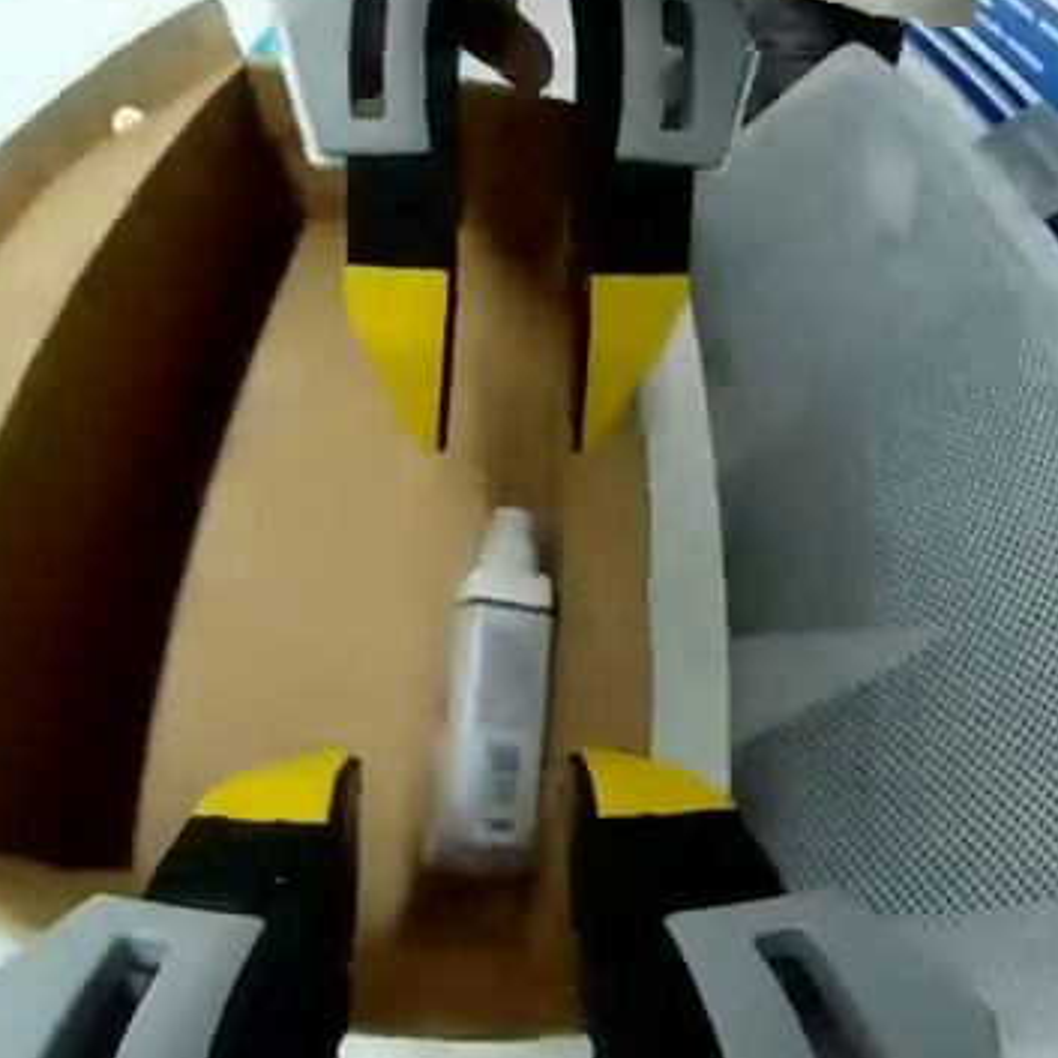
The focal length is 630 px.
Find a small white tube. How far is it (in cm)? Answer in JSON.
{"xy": [496, 699], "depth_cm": 16.9}
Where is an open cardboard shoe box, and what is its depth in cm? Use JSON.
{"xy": [55, 454], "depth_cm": 14.5}
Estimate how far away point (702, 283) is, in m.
0.320
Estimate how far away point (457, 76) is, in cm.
10.6
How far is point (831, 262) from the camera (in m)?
0.252
